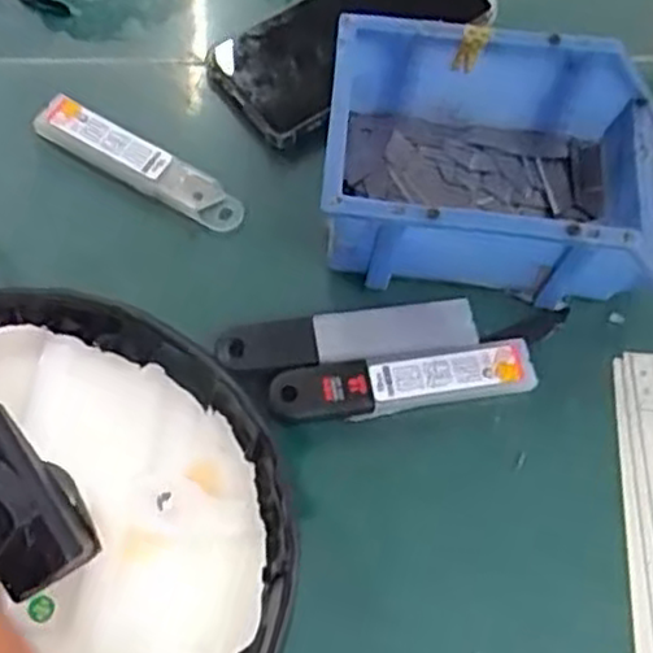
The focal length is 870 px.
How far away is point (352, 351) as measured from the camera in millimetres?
429

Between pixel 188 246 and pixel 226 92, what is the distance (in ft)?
0.327

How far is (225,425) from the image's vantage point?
37.1cm

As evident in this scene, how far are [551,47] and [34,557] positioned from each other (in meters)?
0.331

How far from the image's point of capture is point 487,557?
406mm

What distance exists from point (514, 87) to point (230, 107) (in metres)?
0.159

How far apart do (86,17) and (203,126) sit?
4.14 inches

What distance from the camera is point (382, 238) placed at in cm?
40.9

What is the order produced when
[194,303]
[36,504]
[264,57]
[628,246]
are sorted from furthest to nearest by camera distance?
1. [264,57]
2. [194,303]
3. [628,246]
4. [36,504]

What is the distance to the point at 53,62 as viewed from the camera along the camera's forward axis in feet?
1.655

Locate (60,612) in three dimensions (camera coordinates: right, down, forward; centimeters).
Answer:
(-10.2, 10.9, 33.5)

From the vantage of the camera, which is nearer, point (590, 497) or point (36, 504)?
point (36, 504)

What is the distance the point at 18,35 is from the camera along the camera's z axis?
1.683 ft

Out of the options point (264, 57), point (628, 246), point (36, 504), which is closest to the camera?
point (36, 504)

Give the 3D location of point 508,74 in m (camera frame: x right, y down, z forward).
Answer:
(0.093, -0.131, 0.450)

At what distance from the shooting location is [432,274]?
449mm

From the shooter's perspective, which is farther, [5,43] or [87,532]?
[5,43]

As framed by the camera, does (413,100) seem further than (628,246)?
Yes

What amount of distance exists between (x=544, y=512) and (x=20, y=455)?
0.773 ft

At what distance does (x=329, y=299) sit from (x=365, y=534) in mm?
116

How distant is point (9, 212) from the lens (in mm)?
461

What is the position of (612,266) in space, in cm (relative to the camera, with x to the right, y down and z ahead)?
(13.3, -2.9, 41.7)

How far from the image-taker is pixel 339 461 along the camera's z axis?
1.357 feet
